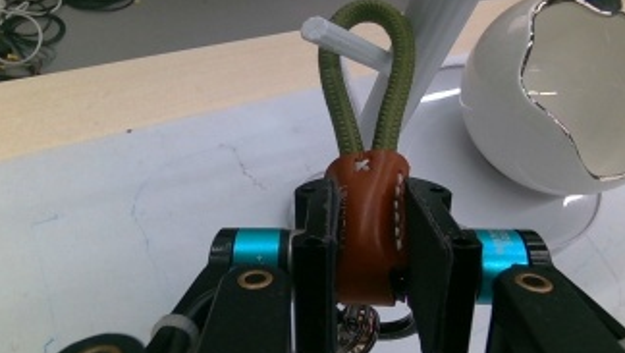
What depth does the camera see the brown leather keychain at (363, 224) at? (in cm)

8.9 cm

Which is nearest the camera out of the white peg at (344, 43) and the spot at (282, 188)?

the white peg at (344, 43)

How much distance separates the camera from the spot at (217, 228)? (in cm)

25.0 cm

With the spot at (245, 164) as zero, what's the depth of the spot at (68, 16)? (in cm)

91.1 cm

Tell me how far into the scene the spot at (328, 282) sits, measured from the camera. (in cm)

7.4 cm

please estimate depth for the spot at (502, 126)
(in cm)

24.6 cm

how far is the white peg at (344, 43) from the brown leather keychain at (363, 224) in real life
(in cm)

4.7 cm

